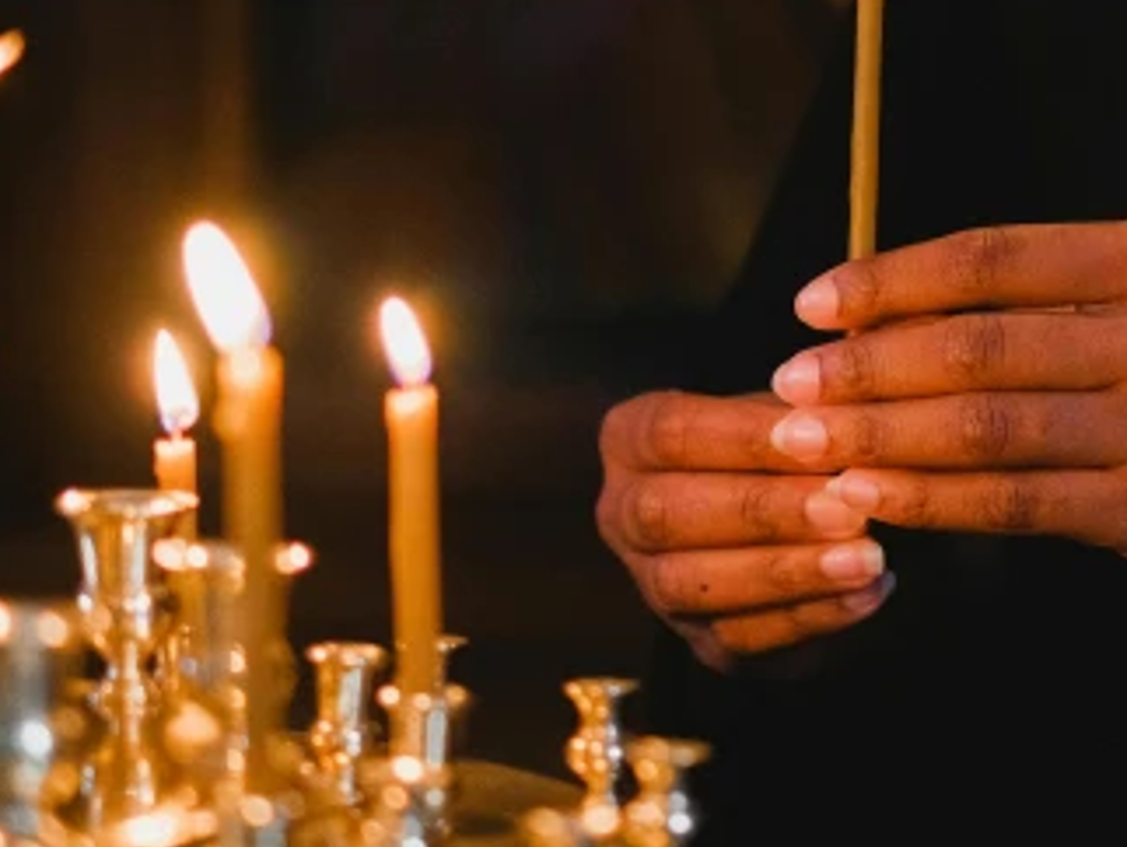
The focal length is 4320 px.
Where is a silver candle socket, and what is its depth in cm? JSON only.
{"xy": [127, 645], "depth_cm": 86.3}
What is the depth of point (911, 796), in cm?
116.7
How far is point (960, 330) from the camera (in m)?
0.935
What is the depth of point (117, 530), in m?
0.869
